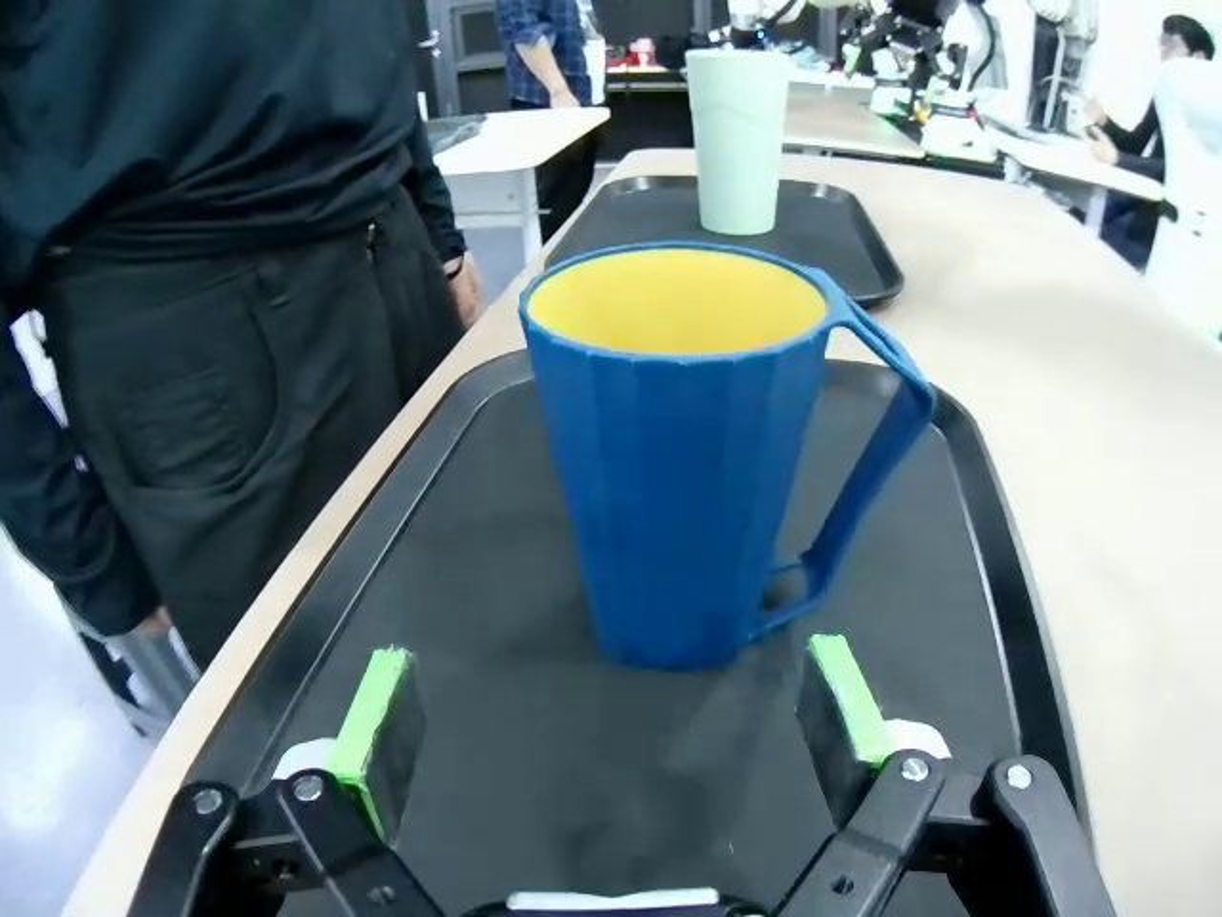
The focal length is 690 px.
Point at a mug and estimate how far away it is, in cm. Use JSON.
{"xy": [697, 449], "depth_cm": 15.7}
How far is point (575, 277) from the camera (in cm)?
18.6
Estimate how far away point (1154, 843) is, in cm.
14.3
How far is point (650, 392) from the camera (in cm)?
14.8
